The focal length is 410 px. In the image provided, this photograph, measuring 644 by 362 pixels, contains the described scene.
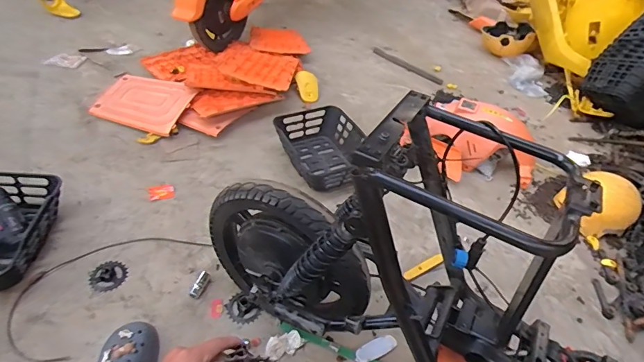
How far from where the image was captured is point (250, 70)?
157.3 cm

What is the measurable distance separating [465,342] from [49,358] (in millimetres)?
864

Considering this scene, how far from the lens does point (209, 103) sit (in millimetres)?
1484

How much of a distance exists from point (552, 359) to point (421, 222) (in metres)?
0.617

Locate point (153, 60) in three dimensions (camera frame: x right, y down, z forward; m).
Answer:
(-0.722, -0.517, 1.745)

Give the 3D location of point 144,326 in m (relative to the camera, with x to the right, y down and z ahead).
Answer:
(-0.393, 0.324, 0.901)

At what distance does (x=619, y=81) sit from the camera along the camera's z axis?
1.597m

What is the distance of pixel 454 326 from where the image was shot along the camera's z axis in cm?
69.8

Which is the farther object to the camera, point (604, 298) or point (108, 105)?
point (108, 105)

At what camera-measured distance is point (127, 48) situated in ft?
5.983

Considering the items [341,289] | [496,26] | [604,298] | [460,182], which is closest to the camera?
[341,289]

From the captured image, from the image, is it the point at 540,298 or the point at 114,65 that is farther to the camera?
the point at 114,65

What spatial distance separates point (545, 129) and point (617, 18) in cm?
69.8

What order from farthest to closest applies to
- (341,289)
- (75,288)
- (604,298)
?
(604,298) → (75,288) → (341,289)

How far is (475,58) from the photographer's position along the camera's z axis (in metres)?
2.082

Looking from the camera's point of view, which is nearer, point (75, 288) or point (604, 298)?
point (75, 288)

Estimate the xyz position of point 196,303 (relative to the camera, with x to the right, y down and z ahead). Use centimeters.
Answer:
(-31.1, 30.4, 100.8)

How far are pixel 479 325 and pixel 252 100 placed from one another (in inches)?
44.43

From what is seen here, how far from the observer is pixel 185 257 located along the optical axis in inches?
43.43

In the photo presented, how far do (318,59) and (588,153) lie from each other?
48.59 inches

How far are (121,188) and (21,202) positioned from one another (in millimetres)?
250

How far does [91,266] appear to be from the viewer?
1058 millimetres

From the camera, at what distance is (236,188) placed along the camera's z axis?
81.9cm
